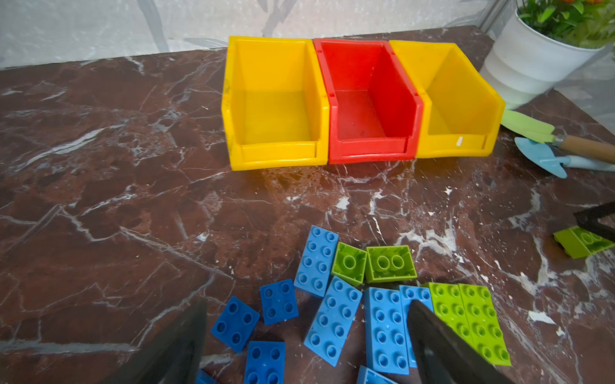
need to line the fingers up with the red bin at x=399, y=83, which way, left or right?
right
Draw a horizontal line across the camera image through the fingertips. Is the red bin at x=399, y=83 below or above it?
above
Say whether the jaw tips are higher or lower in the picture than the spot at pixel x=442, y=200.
lower
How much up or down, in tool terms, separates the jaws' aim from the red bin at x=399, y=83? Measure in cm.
7.9 up
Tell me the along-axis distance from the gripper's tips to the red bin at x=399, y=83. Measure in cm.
26.5
